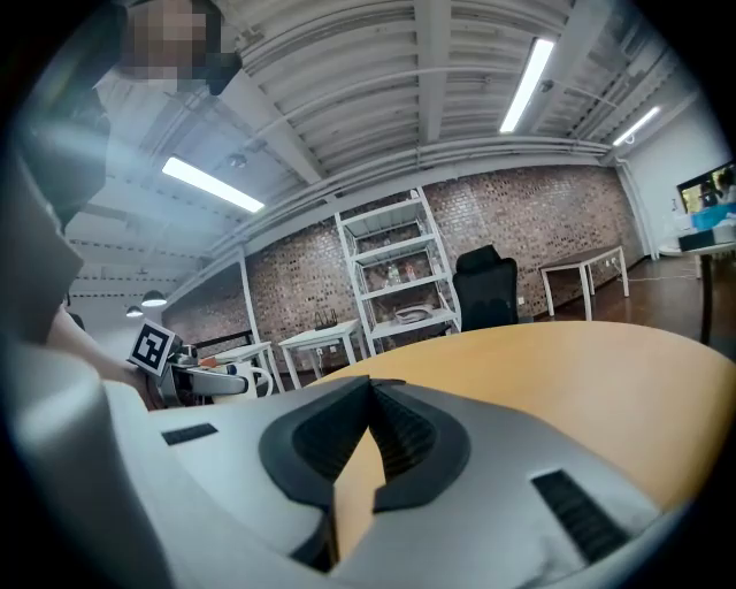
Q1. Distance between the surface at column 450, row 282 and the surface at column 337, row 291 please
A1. 1.6 m

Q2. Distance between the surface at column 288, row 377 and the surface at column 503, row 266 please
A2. 3.4 m

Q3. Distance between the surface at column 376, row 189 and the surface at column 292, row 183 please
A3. 1.3 m

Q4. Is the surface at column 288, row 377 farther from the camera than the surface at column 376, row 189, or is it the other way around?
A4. The surface at column 288, row 377

